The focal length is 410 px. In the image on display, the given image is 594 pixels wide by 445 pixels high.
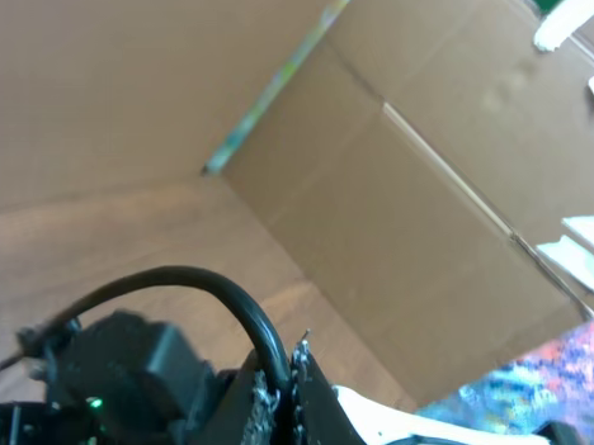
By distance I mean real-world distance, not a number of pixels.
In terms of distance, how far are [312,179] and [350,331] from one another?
401 millimetres

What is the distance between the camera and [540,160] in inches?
32.27

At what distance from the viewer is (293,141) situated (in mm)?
1038

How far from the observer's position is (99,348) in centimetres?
24.7

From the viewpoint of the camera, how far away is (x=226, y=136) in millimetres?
1042

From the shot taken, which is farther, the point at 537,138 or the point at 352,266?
the point at 352,266

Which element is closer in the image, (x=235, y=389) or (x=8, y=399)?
(x=235, y=389)

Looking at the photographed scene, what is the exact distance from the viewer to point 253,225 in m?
1.101

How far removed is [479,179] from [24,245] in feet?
2.820

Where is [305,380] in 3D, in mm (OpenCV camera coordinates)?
(1, 29, 74)

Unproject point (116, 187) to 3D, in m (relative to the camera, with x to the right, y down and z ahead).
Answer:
(-0.381, -0.075, 0.858)

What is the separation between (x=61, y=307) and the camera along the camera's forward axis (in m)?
0.618

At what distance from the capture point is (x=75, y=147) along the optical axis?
0.675 m

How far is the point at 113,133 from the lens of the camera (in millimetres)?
718

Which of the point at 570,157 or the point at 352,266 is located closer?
the point at 570,157

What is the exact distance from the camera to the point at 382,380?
1009 mm

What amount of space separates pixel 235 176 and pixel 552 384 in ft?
2.954

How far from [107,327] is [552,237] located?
862 millimetres

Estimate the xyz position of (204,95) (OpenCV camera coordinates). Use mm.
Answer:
(-186, -257, 829)

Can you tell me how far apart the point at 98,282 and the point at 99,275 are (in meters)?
0.013

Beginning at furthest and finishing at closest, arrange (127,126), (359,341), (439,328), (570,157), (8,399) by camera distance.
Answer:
(359,341)
(439,328)
(570,157)
(127,126)
(8,399)

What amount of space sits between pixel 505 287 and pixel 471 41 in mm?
517

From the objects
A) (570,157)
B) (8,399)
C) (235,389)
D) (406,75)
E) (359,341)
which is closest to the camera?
(235,389)
